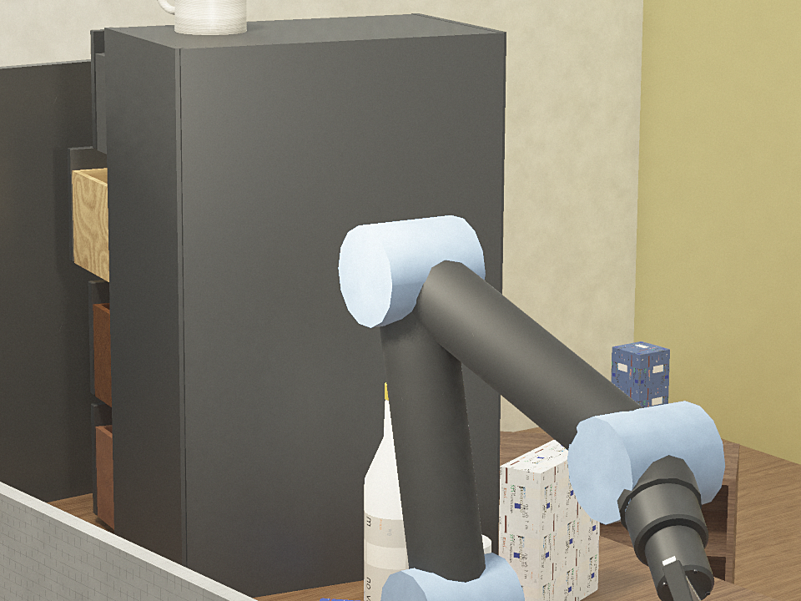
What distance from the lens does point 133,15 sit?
6126 mm

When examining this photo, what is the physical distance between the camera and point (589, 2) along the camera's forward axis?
6.984 metres

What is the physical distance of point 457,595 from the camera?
2.572 meters

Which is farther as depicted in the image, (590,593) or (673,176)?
(673,176)

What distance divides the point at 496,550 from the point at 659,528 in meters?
0.792

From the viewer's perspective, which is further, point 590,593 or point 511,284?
point 511,284

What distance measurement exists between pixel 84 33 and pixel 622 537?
2.297 metres

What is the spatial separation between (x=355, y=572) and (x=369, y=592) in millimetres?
204

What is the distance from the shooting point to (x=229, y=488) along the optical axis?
9.674ft

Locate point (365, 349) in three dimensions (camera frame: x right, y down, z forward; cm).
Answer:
(-4.3, 6.0, 299.4)

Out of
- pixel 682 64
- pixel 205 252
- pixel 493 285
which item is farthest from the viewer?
pixel 682 64

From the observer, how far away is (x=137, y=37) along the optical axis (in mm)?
2916

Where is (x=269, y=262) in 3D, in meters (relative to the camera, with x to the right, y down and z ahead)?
(-0.157, -0.045, 2.912)

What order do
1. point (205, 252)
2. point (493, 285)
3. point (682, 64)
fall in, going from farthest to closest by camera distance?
point (682, 64)
point (493, 285)
point (205, 252)

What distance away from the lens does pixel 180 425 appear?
290.7cm

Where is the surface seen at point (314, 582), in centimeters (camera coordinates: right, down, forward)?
(-10.7, 34.9, 302.7)

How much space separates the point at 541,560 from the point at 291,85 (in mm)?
633

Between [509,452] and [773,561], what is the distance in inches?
67.20

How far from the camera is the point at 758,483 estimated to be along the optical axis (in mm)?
6622

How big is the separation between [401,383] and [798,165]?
4.246 m

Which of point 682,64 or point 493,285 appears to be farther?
point 682,64

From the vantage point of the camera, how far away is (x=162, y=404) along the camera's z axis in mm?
2955

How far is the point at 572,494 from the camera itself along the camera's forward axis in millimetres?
2936
